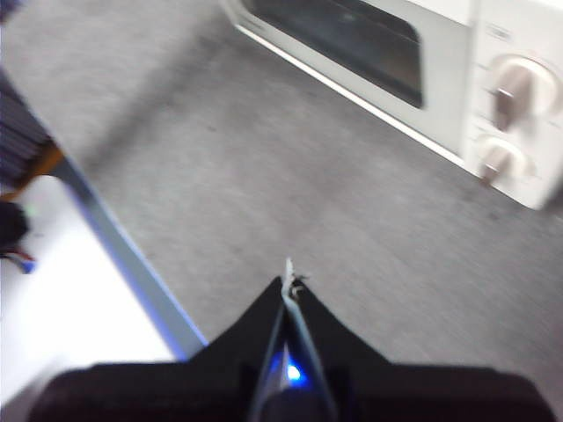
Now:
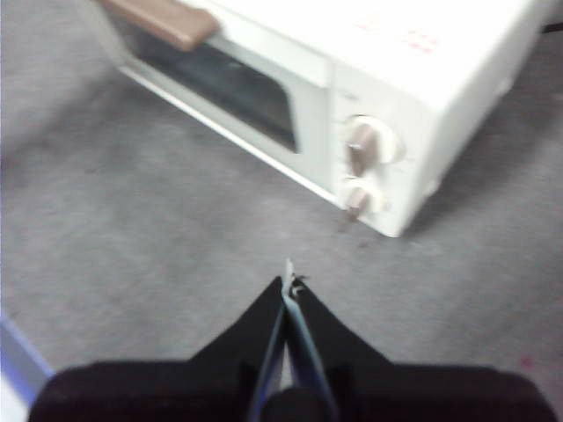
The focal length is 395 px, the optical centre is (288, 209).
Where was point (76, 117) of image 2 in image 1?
[201, 78]
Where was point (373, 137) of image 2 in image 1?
[527, 81]
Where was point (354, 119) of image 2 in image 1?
[503, 60]
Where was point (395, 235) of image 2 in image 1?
[536, 206]
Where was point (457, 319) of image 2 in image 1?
out of view
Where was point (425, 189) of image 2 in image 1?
out of view
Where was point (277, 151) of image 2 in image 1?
[399, 107]
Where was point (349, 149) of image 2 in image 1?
[494, 97]
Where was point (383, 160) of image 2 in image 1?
[536, 111]
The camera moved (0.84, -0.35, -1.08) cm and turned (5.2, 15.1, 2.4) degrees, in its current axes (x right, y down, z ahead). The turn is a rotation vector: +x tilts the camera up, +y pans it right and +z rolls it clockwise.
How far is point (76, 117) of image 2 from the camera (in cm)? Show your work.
Match in image 1: (201, 78)
Lens distortion: small
Corrected for the turn = (201, 78) rotated by (-5.2, -15.1, -2.4) degrees = (81, 112)
Parallax in x = 81 - 76 = 5 px, too small to triangulate
Depth ≈ 46.6 cm
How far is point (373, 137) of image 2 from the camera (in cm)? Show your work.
Match in image 1: (527, 81)
Lens distortion: small
Corrected for the turn = (527, 81) rotated by (-5.2, -15.1, -2.4) degrees = (394, 125)
Parallax in x = 394 - 373 = 21 px
Pixels from centre = 394 - 288 = 106 px
Depth = (focal length × move right - pixels from centre × move ahead) / parallax = (395 × 0.84 - 106 × (-1.08)) / 21 = (331.8 - (-114.48)) / 21 = 446.28 / 21 = 21.3 cm
